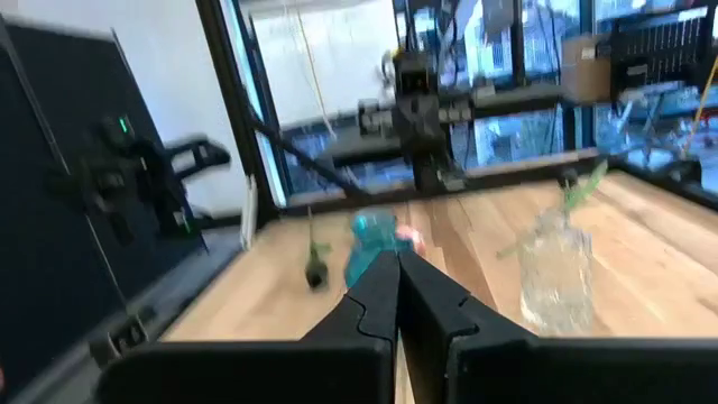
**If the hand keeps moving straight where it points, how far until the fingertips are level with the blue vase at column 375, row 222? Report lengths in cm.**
23

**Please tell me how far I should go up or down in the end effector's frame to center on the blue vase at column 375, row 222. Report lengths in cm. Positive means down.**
9

